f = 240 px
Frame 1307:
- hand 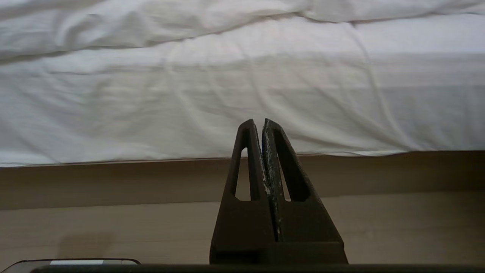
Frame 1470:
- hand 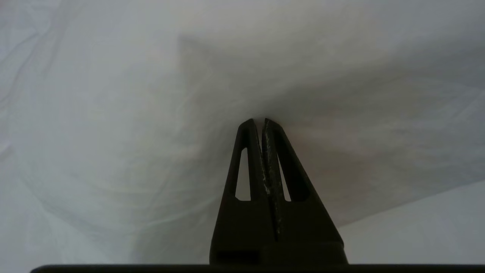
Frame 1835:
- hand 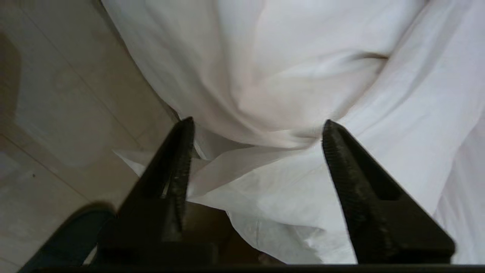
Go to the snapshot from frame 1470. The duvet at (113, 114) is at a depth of 133 millimetres.
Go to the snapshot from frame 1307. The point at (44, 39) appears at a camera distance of 417 millimetres.
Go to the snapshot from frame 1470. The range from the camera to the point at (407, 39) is 96 millimetres.
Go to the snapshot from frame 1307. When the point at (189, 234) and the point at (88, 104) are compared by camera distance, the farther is the point at (189, 234).
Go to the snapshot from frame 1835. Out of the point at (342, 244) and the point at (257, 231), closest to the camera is the point at (342, 244).
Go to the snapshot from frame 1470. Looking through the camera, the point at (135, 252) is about 152 millimetres away.
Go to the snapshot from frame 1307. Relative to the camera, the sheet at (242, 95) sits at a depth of 472 millimetres.
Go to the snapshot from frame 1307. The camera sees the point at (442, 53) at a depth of 432 millimetres.
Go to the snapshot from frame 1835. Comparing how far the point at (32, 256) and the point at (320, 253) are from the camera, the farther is the point at (32, 256).
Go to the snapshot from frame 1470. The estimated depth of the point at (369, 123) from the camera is 118 millimetres.
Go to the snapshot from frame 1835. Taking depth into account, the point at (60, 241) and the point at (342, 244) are 749 millimetres apart.
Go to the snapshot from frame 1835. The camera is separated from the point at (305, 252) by 264 millimetres.
